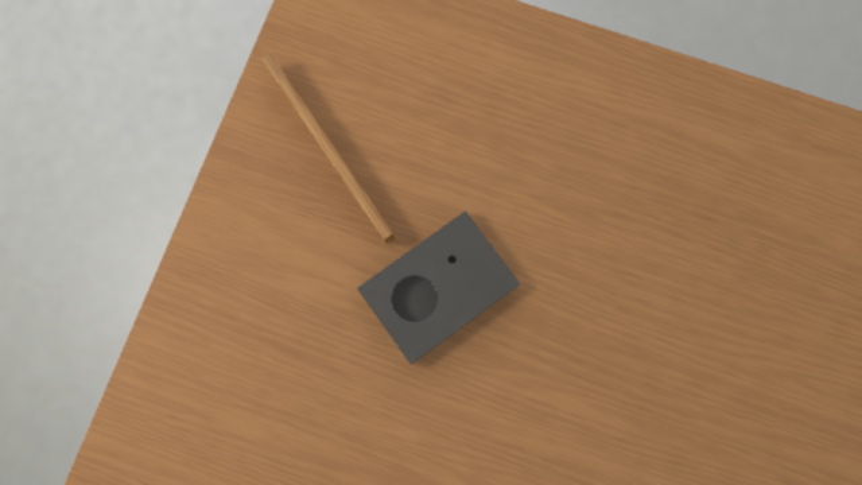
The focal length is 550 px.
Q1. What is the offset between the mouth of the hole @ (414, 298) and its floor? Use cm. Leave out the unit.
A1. 1.2

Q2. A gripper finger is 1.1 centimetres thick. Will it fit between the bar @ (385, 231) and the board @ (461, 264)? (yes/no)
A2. Yes.

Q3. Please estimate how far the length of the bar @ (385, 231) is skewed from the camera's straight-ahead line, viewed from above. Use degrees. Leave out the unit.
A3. 36

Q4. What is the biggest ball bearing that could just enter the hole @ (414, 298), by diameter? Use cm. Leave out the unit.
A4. 3.5

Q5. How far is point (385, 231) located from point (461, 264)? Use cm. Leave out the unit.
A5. 6.3

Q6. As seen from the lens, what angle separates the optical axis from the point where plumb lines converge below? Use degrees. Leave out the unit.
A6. 9

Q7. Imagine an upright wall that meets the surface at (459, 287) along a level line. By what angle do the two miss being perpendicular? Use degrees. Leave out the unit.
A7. 0

